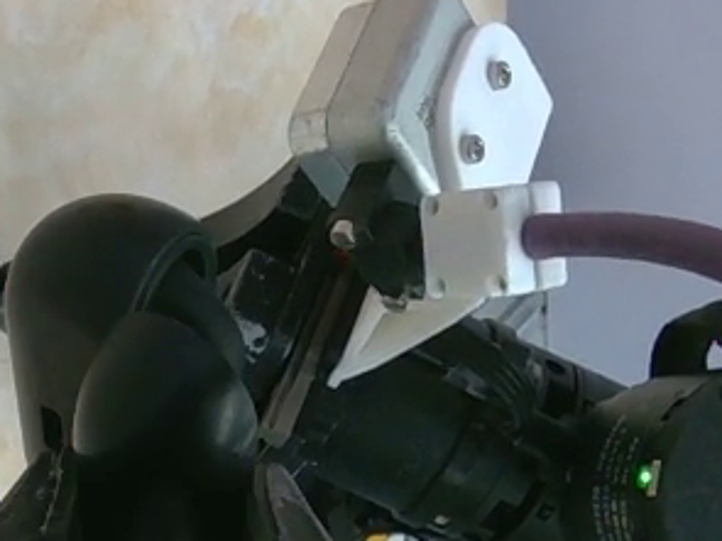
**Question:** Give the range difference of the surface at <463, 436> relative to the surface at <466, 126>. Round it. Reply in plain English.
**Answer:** The range offset of the surface at <463, 436> beyond the surface at <466, 126> is 0.06 m.

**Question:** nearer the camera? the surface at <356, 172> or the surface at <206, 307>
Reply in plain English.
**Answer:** Between the surface at <356, 172> and the surface at <206, 307>, the one closer to the camera is the surface at <206, 307>.

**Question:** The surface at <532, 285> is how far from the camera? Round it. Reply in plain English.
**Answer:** The distance between the lens and the surface at <532, 285> is 0.21 m.

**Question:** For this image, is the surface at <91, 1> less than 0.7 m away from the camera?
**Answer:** Yes

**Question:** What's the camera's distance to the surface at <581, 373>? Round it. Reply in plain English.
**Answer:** The z-distance from the camera to the surface at <581, 373> is 0.29 m.

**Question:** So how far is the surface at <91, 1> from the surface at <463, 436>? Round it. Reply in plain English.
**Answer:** The distance from the surface at <91, 1> to the surface at <463, 436> is 0.21 m.

